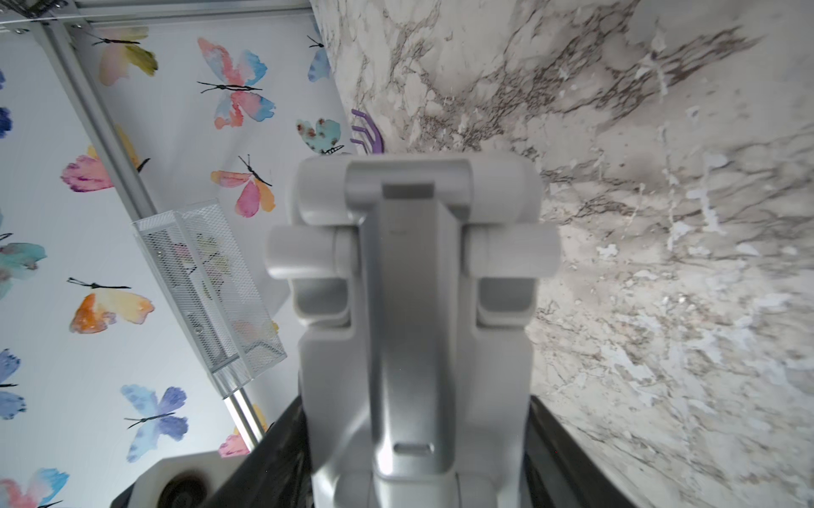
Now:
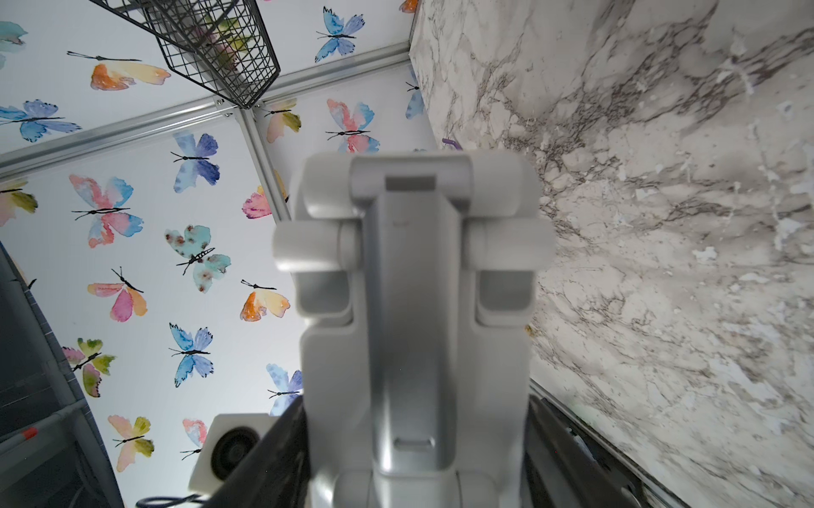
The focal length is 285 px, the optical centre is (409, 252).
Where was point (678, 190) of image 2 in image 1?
[589, 187]
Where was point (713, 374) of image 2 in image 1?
[603, 357]
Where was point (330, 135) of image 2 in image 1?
[205, 87]
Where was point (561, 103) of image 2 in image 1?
[482, 83]
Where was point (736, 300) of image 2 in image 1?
[629, 294]
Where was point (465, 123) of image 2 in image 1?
[377, 94]
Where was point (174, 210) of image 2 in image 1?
out of view
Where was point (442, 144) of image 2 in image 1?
[352, 117]
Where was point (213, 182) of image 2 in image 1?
[1, 134]
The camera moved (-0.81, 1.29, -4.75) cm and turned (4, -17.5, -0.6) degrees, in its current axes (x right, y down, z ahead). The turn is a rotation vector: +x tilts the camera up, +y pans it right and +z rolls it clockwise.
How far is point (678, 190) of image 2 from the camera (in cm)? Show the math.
Same point in image 1: (589, 187)
Lens distortion: small
Corrected for the turn = (589, 187) rotated by (-4, 17.5, 0.6) degrees = (742, 194)
Disparity in x = 742 - 678 = 64 px
Pixels from centre = 742 - 409 = 333 px
Depth = (focal length * move right - pixels from centre * move ahead) / disparity = (285 * (-0.81) - 333 * (-4.75)) / 64 = (-230.85 - (-1581.75)) / 64 = 1350.9 / 64 = 21.1 cm
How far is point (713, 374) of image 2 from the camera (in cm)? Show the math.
Same point in image 1: (603, 357)
Lens distortion: small
Corrected for the turn = (603, 357) rotated by (-4, 17.5, 0.6) degrees = (781, 425)
Disparity in x = 781 - 713 = 68 px
Pixels from centre = 781 - 409 = 372 px
Depth = (focal length * move right - pixels from centre * move ahead) / disparity = (285 * (-0.81) - 372 * (-4.75)) / 68 = (-230.85 - (-1767)) / 68 = 1536.15 / 68 = 22.6 cm
